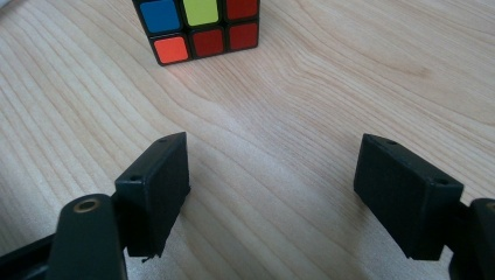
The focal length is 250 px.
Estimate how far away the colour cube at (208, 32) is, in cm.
11.6
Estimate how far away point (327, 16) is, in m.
0.156
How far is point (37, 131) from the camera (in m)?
0.117
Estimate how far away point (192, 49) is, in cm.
13.2
